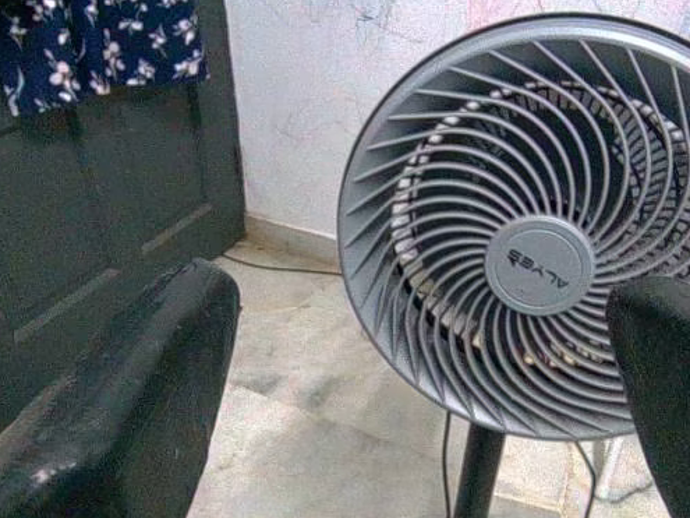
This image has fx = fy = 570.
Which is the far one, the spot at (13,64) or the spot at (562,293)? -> The spot at (13,64)
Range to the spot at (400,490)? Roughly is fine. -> 94 cm
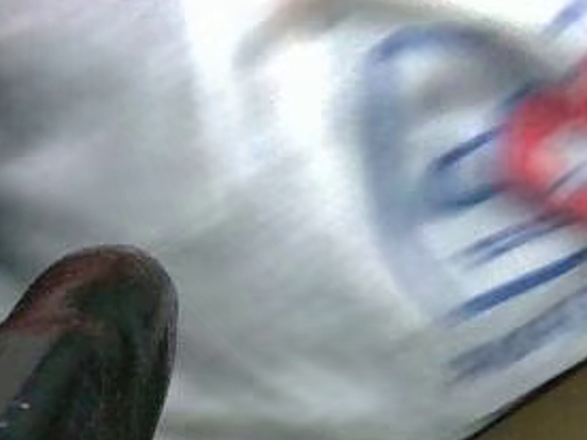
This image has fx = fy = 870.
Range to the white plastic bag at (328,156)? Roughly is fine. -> 29 cm
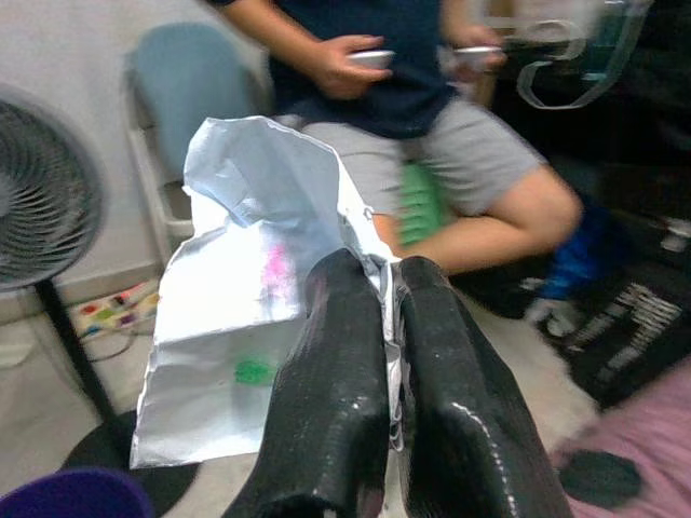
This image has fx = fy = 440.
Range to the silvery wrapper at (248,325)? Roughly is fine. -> 11 cm
